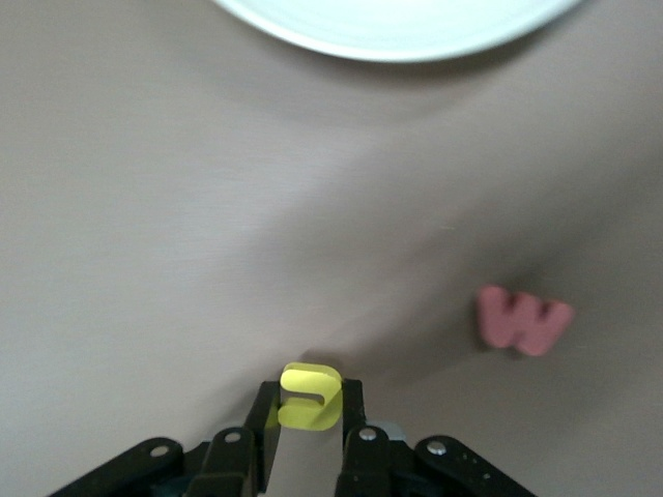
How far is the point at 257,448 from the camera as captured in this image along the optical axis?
125 mm

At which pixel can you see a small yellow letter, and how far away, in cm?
(308,391), 15.0 cm

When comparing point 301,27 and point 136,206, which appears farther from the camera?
point 136,206

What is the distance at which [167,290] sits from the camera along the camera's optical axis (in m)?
0.172

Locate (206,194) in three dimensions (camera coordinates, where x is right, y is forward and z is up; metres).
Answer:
(-0.053, 0.167, 0.025)

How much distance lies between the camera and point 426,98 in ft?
0.529

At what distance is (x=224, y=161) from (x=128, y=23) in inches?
2.65

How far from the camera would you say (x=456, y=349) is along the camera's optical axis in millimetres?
170

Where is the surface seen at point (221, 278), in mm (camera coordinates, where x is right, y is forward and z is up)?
(-48, 171, -11)

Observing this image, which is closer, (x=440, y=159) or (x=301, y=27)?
(x=301, y=27)

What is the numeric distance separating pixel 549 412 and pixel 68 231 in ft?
0.725

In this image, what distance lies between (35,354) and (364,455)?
15.7 cm

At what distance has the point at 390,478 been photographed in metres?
0.096

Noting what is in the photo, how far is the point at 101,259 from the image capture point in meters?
0.171

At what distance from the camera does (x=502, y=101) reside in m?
0.160

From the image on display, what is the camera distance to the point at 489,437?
0.569ft

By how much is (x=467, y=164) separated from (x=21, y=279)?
19.7cm

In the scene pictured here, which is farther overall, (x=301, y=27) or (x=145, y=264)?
(x=145, y=264)
